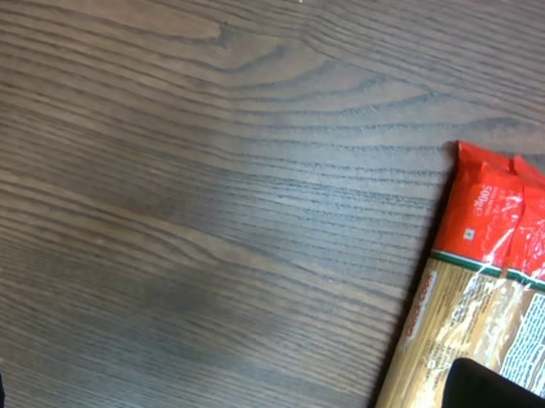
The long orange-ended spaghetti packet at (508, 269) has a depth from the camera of 22.4 cm.
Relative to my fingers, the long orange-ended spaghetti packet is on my right.
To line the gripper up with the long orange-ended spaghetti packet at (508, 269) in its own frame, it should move 15.9 cm right and 4.4 cm down.
